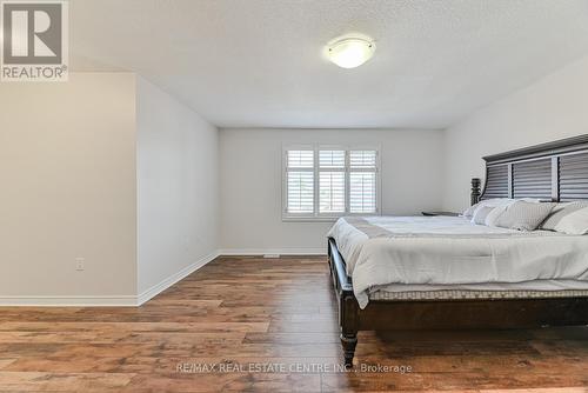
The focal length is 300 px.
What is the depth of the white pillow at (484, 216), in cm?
335.2
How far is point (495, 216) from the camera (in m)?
3.060
